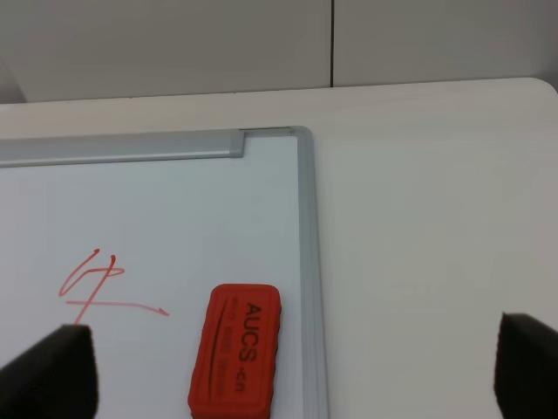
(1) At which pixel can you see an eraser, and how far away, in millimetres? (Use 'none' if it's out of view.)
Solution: (236, 350), 386 millimetres
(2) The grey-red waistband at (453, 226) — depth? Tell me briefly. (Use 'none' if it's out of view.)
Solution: none
